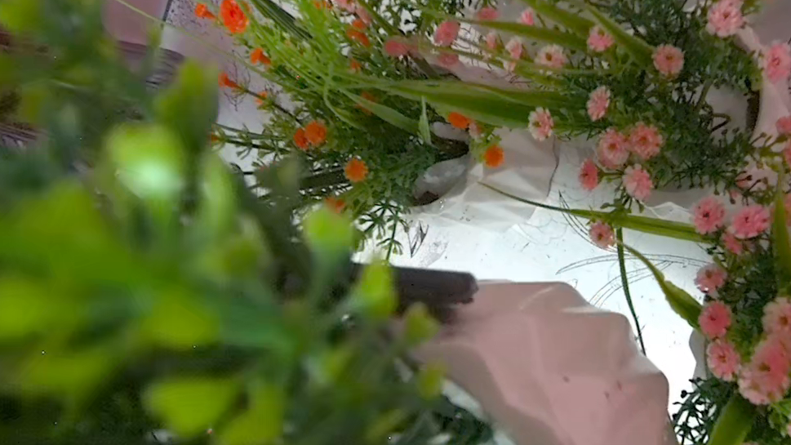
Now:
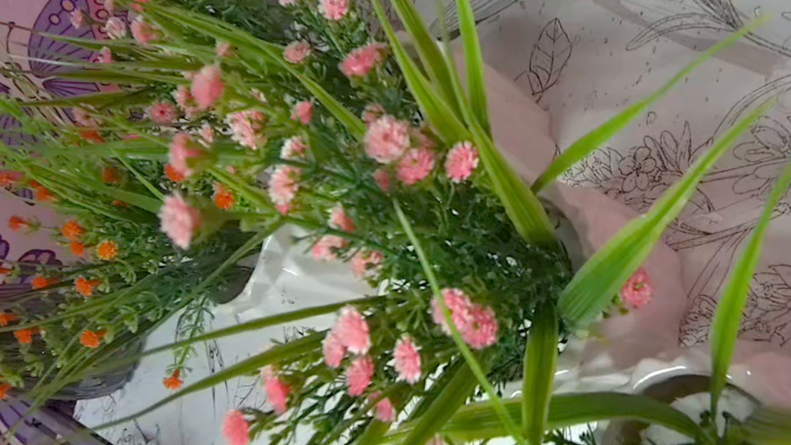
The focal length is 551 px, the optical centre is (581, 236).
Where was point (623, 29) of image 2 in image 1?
out of view
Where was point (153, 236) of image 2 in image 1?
[374, 142]
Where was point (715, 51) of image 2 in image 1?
out of view
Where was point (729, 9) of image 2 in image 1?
out of view
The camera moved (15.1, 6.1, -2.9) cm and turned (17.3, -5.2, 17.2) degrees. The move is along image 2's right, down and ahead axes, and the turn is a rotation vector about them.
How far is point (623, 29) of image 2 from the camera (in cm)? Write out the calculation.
Match in image 1: out of view, so can't triangulate
Depth ~ 30.8 cm
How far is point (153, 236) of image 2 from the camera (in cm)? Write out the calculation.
Match in image 1: (374, 142)
Lens distortion: small
Without the rotation = (374, 142) rotated by (-17.3, 5.2, -17.2) degrees = (434, 365)
Shift in x = 434 - 153 = 281 px
Pixels from centre = 434 - 581 = -147 px
Depth = (focal length * move right - pixels from centre * move ahead) / shift = (551 * 15.1 - (-147) * (-2.9)) / 281 = (8320.1 - 426.3) / 281 = 7893.8 / 281 = 28.1 cm
